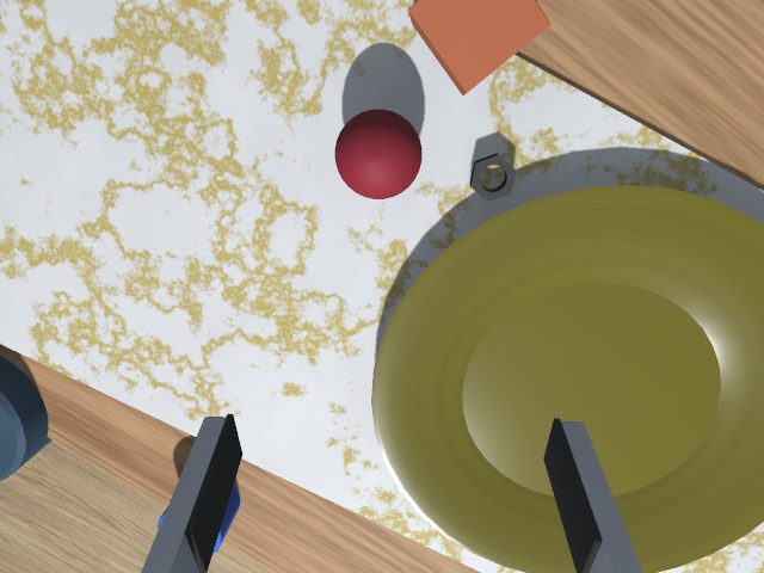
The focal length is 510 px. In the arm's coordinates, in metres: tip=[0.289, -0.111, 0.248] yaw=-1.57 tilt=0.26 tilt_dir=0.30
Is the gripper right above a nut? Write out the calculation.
Nut: pixel (500, 189)
Where the gripper would land: (420, 229)
Error right in the picture: about 0.038 m
Error up in the picture: about 0.022 m
Picture right, in the arm's axes = (cos(yaw), sin(yaw)) = (cos(-1.57), sin(-1.57)) = (0.001, -1.000)
Picture up, in the arm's axes = (-sin(yaw), cos(yaw)) = (1.000, 0.001)
Move = error right * picture right + error up * picture up = 0.038 * (0.001, -1.000) + 0.022 * (1.000, 0.001) = (0.022, -0.038) m
Target = tip + move = (0.289, -0.111) + (0.022, -0.038) = (0.311, -0.149) m
Distance to move = sqrt(0.022^2 + (-0.038)^2) = 0.044 m
Lined up (within 0.02 m)? 0.044 >= 0.02, so no
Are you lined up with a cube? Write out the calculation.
Cube: pixel (475, 34)
Where the gripper would land: (420, 229)
Error right in the picture: about 0.020 m
Error up in the picture: about 0.085 m
Picture right, in the arm's axes = (cos(yaw), sin(yaw)) = (cos(-1.57), sin(-1.57)) = (0.001, -1.000)
Picture up, in the arm's axes = (-sin(yaw), cos(yaw)) = (1.000, 0.001)
Move = error right * picture right + error up * picture up = 0.020 * (0.001, -1.000) + 0.085 * (1.000, 0.001) = (0.085, -0.020) m
Target = tip + move = (0.289, -0.111) + (0.085, -0.020) = (0.374, -0.131) m
Distance to move = sqrt(0.085^2 + (-0.020)^2) = 0.087 m
Lined up (within 0.02 m)? 0.087 >= 0.02, so no
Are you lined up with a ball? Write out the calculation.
Ball: pixel (379, 154)
Where the gripper would land: (420, 229)
Error right in the picture: about -0.017 m
Error up in the picture: about 0.040 m
Picture right, in the arm's axes = (cos(yaw), sin(yaw)) = (cos(-1.57), sin(-1.57)) = (0.001, -1.000)
Picture up, in the arm's axes = (-sin(yaw), cos(yaw)) = (1.000, 0.001)
Move = error right * picture right + error up * picture up = -0.017 * (0.001, -1.000) + 0.040 * (1.000, 0.001) = (0.040, 0.017) m
Target = tip + move = (0.289, -0.111) + (0.040, 0.017) = (0.329, -0.094) m
Distance to move = sqrt(0.040^2 + 0.017^2) = 0.043 m
Lined up (within 0.02 m)? 0.043 >= 0.02, so no
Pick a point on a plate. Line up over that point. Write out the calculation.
Plate: pixel (593, 347)
Where the gripper would land: (420, 229)
Error right in the picture: about 0.093 m
Error up in the picture: about -0.062 m
Picture right, in the arm's axes = (cos(yaw), sin(yaw)) = (cos(-1.57), sin(-1.57)) = (0.001, -1.000)
Picture up, in the arm's axes = (-sin(yaw), cos(yaw)) = (1.000, 0.001)
Move = error right * picture right + error up * picture up = 0.093 * (0.001, -1.000) + (-0.062) * (1.000, 0.001) = (-0.062, -0.093) m
Target = tip + move = (0.289, -0.111) + (-0.062, -0.093) = (0.227, -0.204) m
Distance to move = sqrt((-0.062)^2 + (-0.093)^2) = 0.112 m
Lined up before the move (within 0.02 m)? 0.112 >= 0.02, so no
